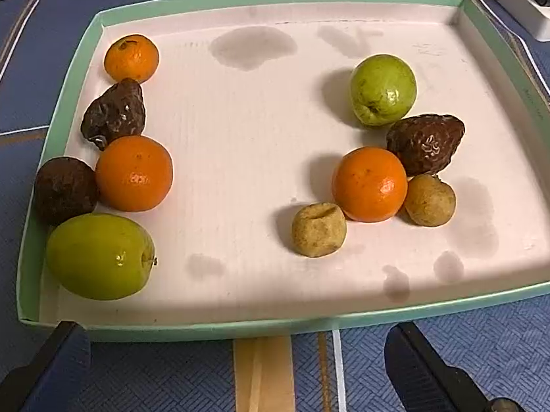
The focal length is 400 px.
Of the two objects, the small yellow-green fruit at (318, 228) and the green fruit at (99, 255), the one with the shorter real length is the small yellow-green fruit.
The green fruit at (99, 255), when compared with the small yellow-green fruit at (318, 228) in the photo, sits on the left.
